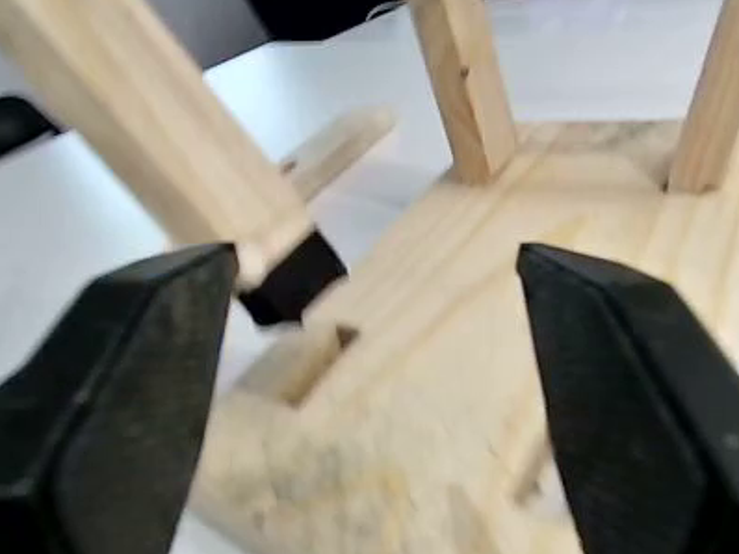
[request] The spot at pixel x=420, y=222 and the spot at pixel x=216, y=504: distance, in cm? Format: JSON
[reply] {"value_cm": 14.2}
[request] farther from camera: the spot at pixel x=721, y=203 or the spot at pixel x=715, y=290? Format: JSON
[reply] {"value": "spot at pixel x=721, y=203"}
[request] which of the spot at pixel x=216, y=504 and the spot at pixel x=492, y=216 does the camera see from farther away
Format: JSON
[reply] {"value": "spot at pixel x=492, y=216"}
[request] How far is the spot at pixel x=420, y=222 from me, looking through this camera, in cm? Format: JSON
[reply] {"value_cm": 25.1}
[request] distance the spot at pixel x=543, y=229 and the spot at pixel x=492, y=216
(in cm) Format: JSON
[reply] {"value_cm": 2.5}
